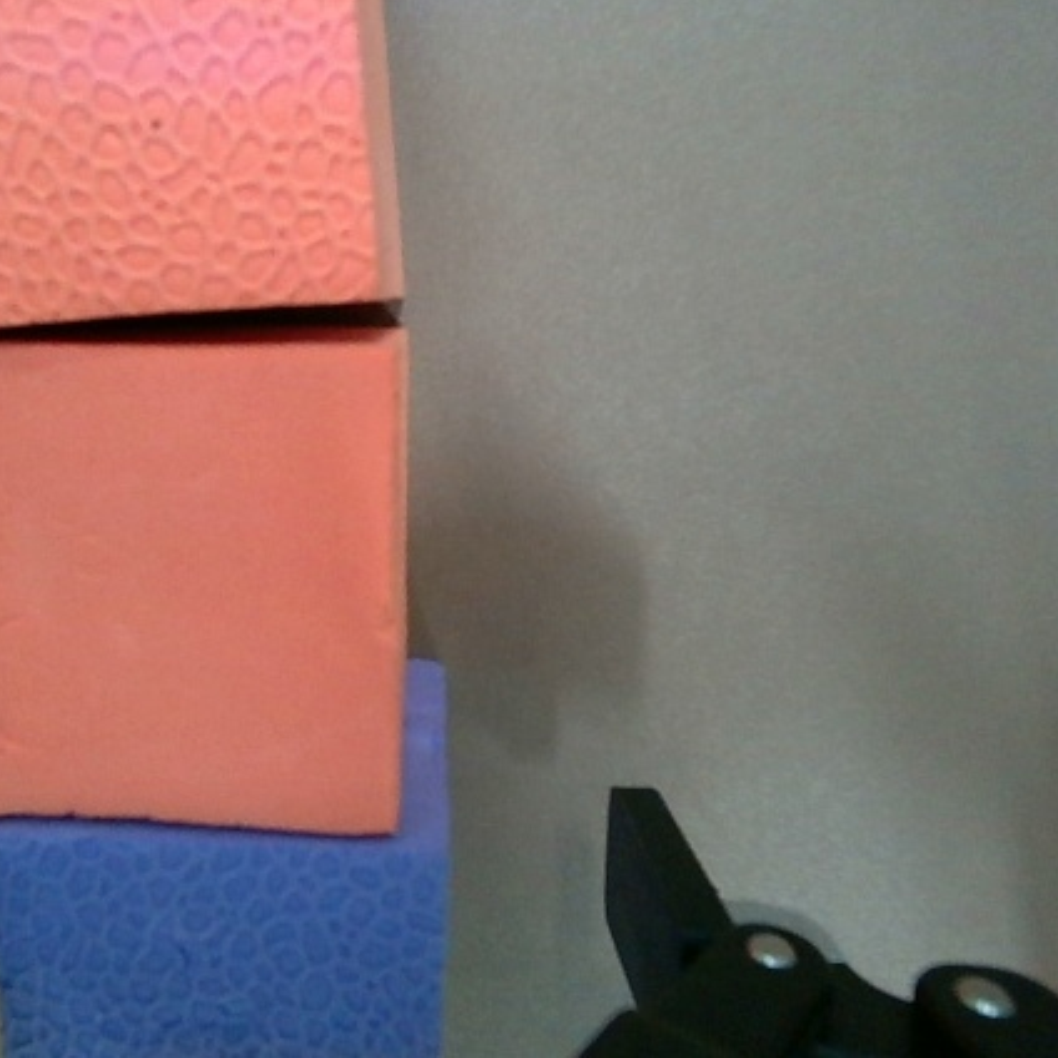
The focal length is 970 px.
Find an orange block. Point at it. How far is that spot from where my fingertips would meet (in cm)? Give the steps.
Where the fingertips would meet: at (326, 835), depth ~ 16.4 cm
Orange block: at (148, 522), depth ~ 11.4 cm
Ahead = object depth - fingertip depth = 11.4 - 16.4 = -5.0 cm
Right of the fingertips ~ -1.8 cm
Down from the fingertips ~ -5.6 cm
Straight-line distance = sqrt(ahead**2 + right**2 + down**2) = sqrt((-5.0)**2 + (-1.8)**2 + (-5.6)**2) = 7.7 cm
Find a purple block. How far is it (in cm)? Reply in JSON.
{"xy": [148, 939], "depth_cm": 12.4}
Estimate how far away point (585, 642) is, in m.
0.171
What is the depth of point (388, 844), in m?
0.120
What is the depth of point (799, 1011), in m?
0.094
